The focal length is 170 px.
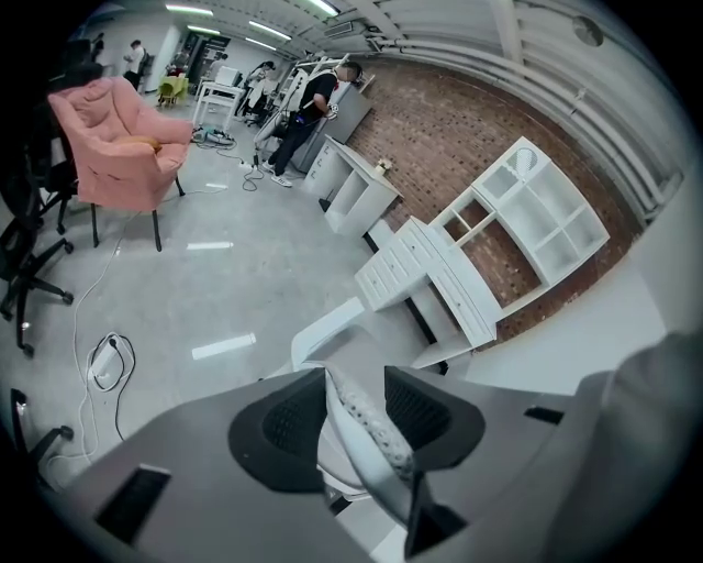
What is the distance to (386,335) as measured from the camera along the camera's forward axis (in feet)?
4.497

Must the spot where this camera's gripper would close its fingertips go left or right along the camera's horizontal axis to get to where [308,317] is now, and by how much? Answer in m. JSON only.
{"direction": "left", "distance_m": 0.301}

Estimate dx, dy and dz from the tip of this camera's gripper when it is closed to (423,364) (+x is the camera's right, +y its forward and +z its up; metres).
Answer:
(0.533, 1.068, -0.571)

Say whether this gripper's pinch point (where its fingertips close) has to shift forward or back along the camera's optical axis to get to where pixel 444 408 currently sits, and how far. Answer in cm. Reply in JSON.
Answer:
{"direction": "back", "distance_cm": 5.3}

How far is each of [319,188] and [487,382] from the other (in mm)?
2661

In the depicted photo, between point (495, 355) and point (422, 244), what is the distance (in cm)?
116.8

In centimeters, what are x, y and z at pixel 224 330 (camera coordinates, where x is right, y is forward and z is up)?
(-64.5, 69.0, -22.6)

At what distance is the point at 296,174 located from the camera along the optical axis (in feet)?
6.997

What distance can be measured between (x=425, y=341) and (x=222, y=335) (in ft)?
5.759

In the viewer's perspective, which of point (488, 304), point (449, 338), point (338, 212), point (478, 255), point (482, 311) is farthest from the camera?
point (338, 212)

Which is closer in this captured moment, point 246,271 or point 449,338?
point 246,271

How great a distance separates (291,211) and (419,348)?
1879 mm

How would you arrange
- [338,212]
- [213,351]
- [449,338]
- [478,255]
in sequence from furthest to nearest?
1. [338,212]
2. [449,338]
3. [478,255]
4. [213,351]

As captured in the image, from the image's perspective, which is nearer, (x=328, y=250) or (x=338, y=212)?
(x=328, y=250)

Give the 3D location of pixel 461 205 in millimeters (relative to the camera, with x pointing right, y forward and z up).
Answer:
(953, 1242, 709)

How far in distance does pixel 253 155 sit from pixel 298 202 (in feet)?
3.920

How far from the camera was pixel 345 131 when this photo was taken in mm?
1966

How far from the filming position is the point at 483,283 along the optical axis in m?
1.253

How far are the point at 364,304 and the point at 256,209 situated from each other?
1277 millimetres

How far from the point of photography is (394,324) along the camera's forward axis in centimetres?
151.9

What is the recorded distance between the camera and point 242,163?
150.3cm

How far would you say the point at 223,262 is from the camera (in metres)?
0.870

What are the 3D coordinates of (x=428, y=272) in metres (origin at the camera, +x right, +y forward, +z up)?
(0.505, 1.069, 0.087)

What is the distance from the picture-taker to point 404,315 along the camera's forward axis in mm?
1708

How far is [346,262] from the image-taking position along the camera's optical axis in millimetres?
1600

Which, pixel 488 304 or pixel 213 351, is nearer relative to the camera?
pixel 213 351

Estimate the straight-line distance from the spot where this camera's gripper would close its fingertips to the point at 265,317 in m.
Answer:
0.916
